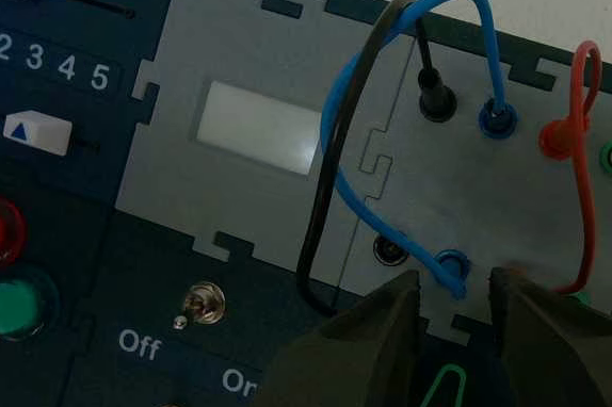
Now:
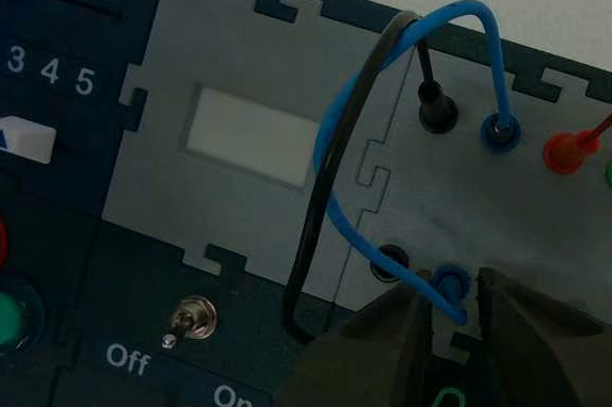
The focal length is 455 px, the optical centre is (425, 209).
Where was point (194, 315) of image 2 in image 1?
[204, 300]
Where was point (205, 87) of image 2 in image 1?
[214, 81]
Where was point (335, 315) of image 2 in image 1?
[340, 298]
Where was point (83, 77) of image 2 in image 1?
[98, 72]
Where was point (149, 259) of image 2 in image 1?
[160, 247]
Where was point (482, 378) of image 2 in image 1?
[482, 359]
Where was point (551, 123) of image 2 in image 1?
[547, 110]
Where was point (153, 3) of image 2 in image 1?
[164, 2]
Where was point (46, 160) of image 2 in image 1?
[63, 152]
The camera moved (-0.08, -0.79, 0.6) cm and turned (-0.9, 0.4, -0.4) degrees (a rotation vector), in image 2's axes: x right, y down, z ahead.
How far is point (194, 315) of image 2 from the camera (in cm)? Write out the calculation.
Match in image 1: (204, 300)
Lens distortion: small
Without the rotation = (204, 300) rotated by (0.9, -0.4, 0.4) degrees = (200, 291)
Parallax in y = 291 - 315 = -24 px
Pixels from centre = 291 - 209 = 82 px
Depth = (focal length * move down - pixels from centre * move ahead) / parallax = (455 * (-0.79) - 82 * 0.6) / (-24) = (-359.45 - 49.2) / (-24) = -408.65 / (-24) = 17.0 cm
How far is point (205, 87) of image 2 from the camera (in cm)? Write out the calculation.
Match in image 1: (214, 81)
Lens distortion: small
Without the rotation = (214, 81) rotated by (0.9, -0.4, 0.4) degrees = (210, 71)
Parallax in y = 71 - 87 = -16 px
Pixels from centre = 71 - 209 = -138 px
Depth = (focal length * move down - pixels from centre * move ahead) / parallax = (455 * (-0.79) - (-138) * 0.6) / (-16) = (-359.45 - (-82.8)) / (-16) = -276.65 / (-16) = 17.3 cm
